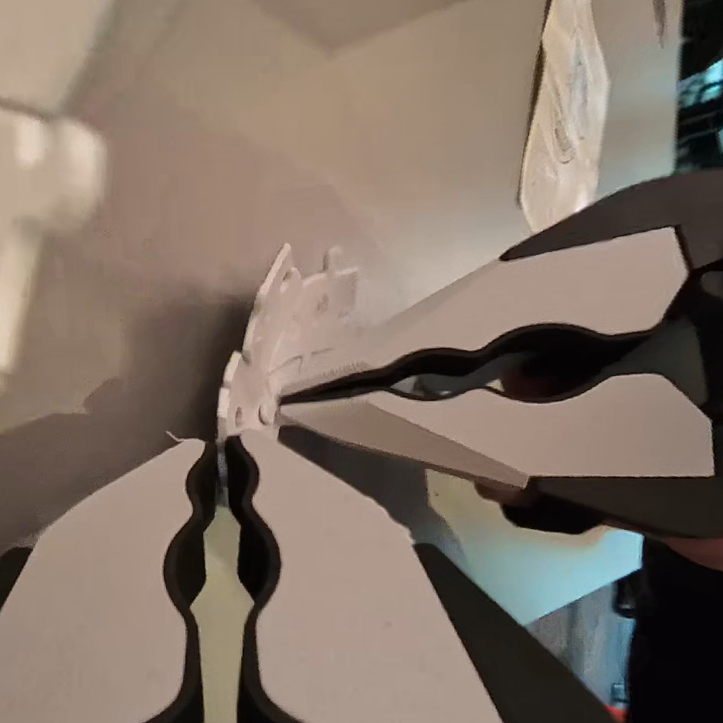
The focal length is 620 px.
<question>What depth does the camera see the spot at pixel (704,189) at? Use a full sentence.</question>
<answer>Measured from the camera, the spot at pixel (704,189) is 0.186 m away.</answer>
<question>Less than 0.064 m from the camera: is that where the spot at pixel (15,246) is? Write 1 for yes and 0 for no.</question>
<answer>1</answer>
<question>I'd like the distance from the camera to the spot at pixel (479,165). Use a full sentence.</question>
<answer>The distance from the camera to the spot at pixel (479,165) comes out to 0.330 m.</answer>
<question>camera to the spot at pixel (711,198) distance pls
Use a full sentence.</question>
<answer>The scene depth at the spot at pixel (711,198) is 0.186 m.</answer>
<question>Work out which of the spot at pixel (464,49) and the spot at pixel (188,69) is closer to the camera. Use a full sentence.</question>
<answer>In the comparison between the spot at pixel (464,49) and the spot at pixel (188,69), the closer to the camera is the spot at pixel (188,69).</answer>
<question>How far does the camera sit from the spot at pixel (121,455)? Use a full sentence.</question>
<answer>From the viewpoint of this photo, the spot at pixel (121,455) is 0.126 m away.</answer>
